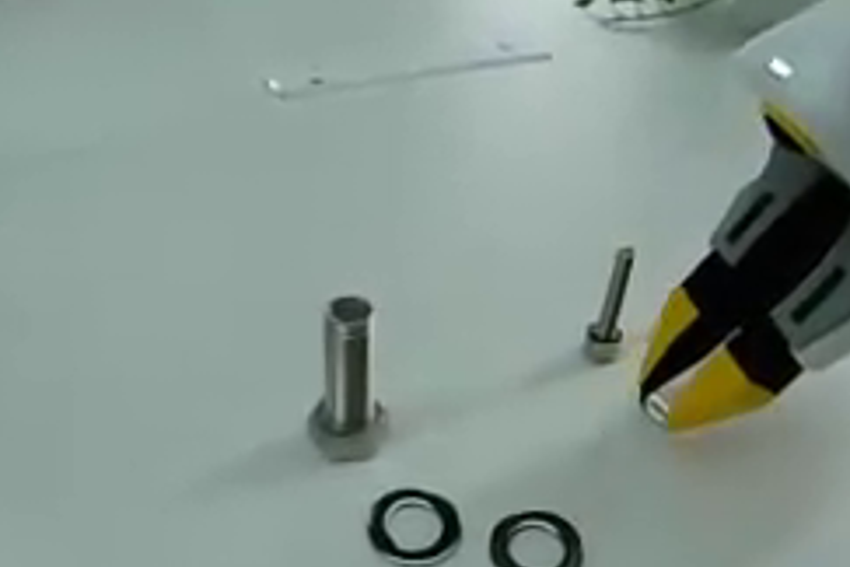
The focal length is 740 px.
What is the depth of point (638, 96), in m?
0.666
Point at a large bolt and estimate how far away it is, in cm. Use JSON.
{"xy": [344, 365], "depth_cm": 27.8}
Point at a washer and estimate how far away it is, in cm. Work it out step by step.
Position in the image: (418, 519)
Opposite edges: (369, 528), (459, 528)
Size in the image = 459 - 369 = 90 px
Actual size: about 3.5 cm
Depth = focal length * actual size / size in the image = 740 * 3.5 / 90 = 28.8 cm
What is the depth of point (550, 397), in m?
0.340
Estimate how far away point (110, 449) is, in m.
0.294
